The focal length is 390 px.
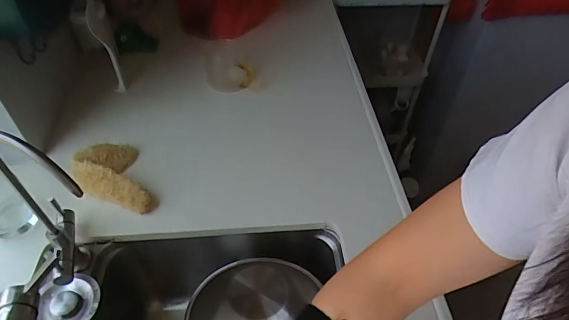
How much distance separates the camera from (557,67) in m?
1.38

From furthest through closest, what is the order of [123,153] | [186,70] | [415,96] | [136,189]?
[415,96]
[186,70]
[123,153]
[136,189]

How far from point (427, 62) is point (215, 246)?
40.81 inches

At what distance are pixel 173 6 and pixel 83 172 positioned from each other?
2.108 feet

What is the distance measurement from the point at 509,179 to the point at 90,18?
72.2 cm

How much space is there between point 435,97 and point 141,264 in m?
1.22

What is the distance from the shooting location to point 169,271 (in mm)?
639

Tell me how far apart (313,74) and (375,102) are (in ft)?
1.88

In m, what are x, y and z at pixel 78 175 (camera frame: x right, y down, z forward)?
(-0.316, 0.024, 0.599)

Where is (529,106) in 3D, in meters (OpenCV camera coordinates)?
(0.951, -0.208, 1.513)

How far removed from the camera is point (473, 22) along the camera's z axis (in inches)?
50.12

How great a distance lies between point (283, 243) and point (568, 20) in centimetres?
122.9

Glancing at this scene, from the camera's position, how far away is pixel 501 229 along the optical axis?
0.26 metres

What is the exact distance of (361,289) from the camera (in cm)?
35.8

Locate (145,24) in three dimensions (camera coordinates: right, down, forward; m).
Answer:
(-0.331, -0.323, 0.930)

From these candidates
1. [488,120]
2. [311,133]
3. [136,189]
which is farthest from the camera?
[488,120]

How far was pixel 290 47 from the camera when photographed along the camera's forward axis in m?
1.01

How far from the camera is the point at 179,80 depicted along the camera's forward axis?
0.84 metres

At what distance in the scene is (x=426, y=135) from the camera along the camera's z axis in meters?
1.57

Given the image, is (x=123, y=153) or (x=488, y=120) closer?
(x=123, y=153)

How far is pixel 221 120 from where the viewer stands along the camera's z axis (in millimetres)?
901

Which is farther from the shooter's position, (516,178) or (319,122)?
(319,122)

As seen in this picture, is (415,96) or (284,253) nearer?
(284,253)
